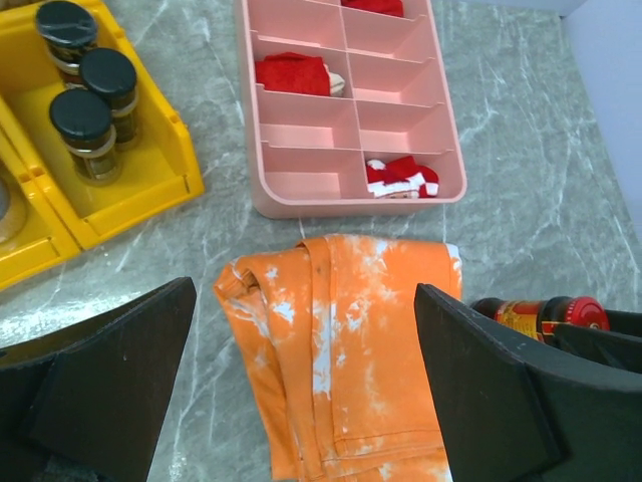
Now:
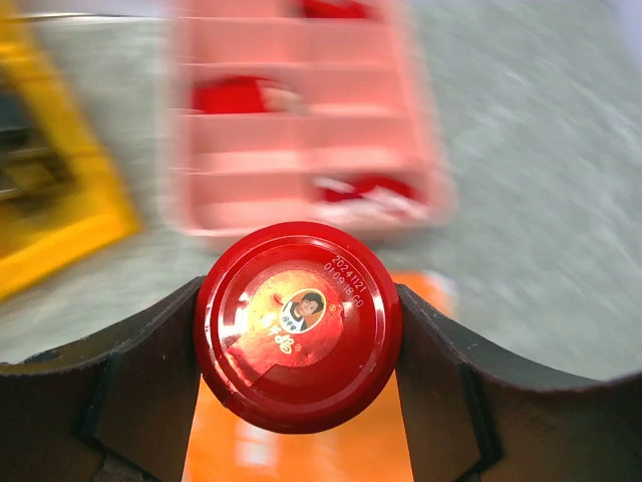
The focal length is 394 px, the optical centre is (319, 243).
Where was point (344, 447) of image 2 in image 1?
[387, 378]
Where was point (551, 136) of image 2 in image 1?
[527, 138]
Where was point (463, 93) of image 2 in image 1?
[467, 93]
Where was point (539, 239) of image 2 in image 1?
[515, 223]
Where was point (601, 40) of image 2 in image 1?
[565, 61]
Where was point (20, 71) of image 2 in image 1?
[109, 24]
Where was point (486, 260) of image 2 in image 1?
[479, 237]
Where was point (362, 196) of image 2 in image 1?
[406, 179]
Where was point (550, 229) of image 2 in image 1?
[523, 215]
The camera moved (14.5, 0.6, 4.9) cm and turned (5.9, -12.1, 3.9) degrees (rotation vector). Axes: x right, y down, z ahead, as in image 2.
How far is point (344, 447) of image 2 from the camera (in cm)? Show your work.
In image 1: (387, 378)
Lens distortion: small
Without the rotation = (387, 378) rotated by (-5.9, 12.1, -3.9) degrees = (494, 428)
Disparity in x = 494 − 344 = 150 px
Pixels from centre = 494 − 319 = 175 px
Depth = (focal length × move right − pixels from centre × move ahead) / disparity = (394 × 14.5 − 175 × 4.9) / 150 = (5713 − 857.5) / 150 = 4855.5 / 150 = 32.4 cm
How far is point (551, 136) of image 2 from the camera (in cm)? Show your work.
In image 1: (527, 138)
Lens distortion: small
Without the rotation = (527, 138) rotated by (-5.9, 12.1, -3.9) degrees = (633, 150)
Disparity in x = 633 − 551 = 82 px
Pixels from centre = 633 − 319 = 314 px
Depth = (focal length × move right − pixels from centre × move ahead) / disparity = (394 × 14.5 − 314 × 4.9) / 82 = (5713 − 1538.6) / 82 = 4174.4 / 82 = 50.9 cm
